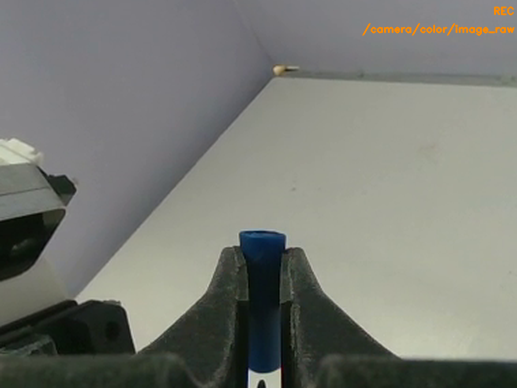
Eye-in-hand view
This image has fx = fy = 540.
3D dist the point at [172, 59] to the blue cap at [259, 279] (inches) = 30.5
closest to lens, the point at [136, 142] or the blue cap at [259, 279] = blue cap at [259, 279]
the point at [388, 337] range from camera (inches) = 18.9
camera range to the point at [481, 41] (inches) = 25.8
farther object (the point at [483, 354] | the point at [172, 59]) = point at [172, 59]
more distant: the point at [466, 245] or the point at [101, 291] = point at [101, 291]
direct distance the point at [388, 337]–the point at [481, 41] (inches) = 15.6
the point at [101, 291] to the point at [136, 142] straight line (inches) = 9.2
